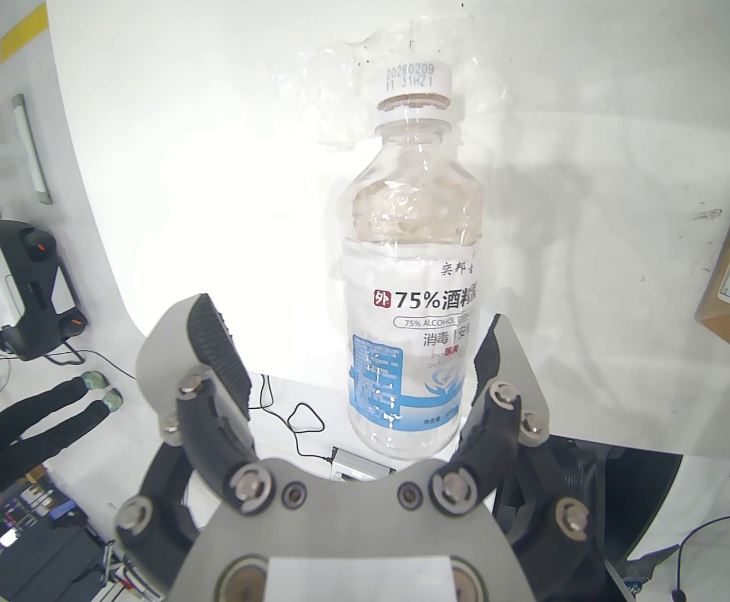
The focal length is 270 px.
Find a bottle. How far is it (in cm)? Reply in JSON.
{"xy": [409, 247], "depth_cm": 9.8}
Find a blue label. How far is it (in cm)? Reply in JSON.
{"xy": [376, 373], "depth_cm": 11.6}
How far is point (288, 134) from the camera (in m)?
0.157
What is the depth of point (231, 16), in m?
0.139
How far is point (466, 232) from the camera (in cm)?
10.1
